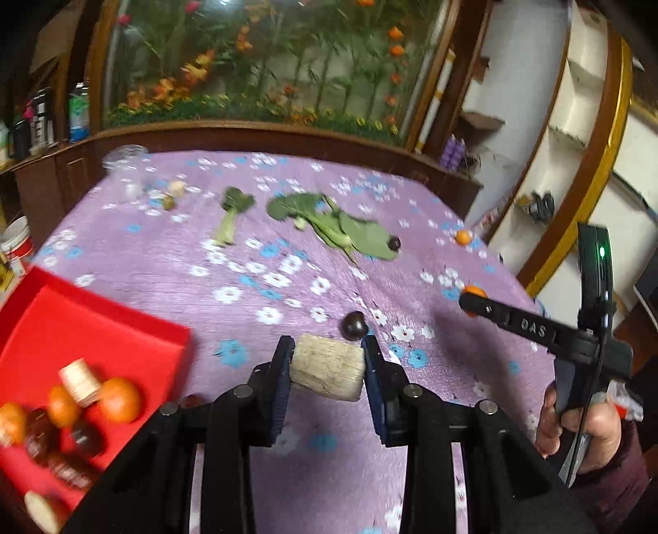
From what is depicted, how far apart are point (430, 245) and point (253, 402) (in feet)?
1.416

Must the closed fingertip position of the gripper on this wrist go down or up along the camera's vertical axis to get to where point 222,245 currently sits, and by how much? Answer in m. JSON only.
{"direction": "up", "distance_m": 0.074}

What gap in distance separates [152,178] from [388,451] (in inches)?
22.57

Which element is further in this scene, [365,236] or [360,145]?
[360,145]

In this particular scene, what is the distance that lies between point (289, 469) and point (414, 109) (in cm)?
164.8

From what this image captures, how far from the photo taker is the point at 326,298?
0.270 metres

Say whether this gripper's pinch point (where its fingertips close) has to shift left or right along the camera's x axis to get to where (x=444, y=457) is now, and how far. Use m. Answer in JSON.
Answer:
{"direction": "right", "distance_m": 0.031}

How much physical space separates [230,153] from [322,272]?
0.474 m

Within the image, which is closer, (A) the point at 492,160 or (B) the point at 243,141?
(B) the point at 243,141

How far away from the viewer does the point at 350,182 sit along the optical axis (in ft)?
1.856

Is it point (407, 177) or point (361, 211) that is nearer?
point (361, 211)

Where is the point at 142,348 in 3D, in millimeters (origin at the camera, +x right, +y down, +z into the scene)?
(-159, 62, 168)

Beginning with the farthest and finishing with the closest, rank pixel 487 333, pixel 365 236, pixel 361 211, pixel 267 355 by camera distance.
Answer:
pixel 361 211
pixel 365 236
pixel 487 333
pixel 267 355

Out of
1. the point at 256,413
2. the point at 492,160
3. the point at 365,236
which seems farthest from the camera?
the point at 492,160

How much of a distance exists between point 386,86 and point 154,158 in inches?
50.31

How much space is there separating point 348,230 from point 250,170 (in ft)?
0.958

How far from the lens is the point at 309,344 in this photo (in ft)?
0.351

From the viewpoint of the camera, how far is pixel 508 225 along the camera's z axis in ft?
3.843

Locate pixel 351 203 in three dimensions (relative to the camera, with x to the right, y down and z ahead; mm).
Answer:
(46, -145, 483)

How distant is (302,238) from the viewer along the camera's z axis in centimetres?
34.4

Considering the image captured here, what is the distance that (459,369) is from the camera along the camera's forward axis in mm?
239

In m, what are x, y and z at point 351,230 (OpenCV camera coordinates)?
(0.036, -0.069, 0.374)

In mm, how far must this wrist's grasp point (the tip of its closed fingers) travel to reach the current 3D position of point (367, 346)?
28

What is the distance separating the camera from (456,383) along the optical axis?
224 mm

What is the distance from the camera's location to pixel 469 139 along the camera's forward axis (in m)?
1.341

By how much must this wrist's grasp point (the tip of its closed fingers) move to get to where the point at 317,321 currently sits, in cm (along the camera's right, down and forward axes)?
(-1.0, 0.9, 11.6)

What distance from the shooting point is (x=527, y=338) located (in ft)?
0.431
